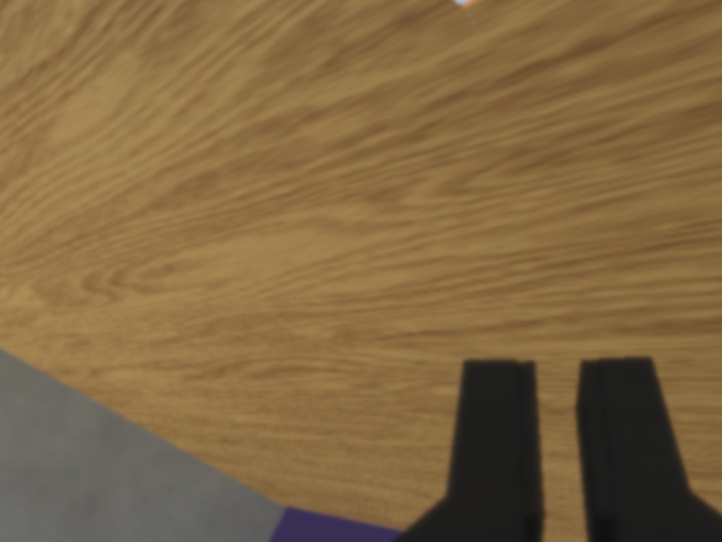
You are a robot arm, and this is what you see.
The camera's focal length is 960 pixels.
Taking the spot at pixel (591,326) as the reference, the spot at pixel (119,420) is farther away by 91.1 centimetres.
From the lens, the spot at pixel (292,89) is about 35.8 centimetres away.
The camera depth at the spot at pixel (472,17) is 27.2 centimetres.
The distance between the camera and the spot at pixel (358,237) comes out to 45.1 centimetres.
